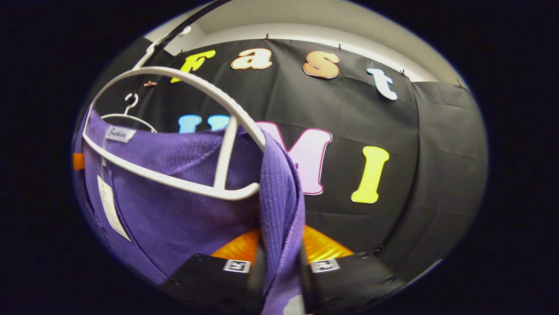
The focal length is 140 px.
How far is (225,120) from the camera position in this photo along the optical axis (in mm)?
555

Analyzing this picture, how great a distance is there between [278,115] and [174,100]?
653 millimetres

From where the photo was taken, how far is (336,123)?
522mm

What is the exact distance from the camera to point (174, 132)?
57.3 centimetres

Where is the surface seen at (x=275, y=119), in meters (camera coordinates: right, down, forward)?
(-0.021, -0.192, 0.542)

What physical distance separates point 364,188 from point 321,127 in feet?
1.133

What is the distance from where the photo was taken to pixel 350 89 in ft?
1.721

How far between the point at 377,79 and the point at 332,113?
1.445 feet

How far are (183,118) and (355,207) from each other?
970 millimetres

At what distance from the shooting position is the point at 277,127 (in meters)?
0.542

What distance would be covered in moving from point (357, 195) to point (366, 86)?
61.4 cm

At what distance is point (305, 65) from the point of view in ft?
1.792

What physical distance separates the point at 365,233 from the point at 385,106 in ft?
2.399

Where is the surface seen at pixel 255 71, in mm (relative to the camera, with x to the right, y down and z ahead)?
(-126, -508, 550)

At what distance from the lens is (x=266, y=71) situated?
54.9 centimetres

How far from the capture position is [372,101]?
1.683 feet

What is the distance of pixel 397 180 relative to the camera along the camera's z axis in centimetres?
49.6

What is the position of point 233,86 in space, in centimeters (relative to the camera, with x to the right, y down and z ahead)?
(-22.9, -40.7, 55.3)
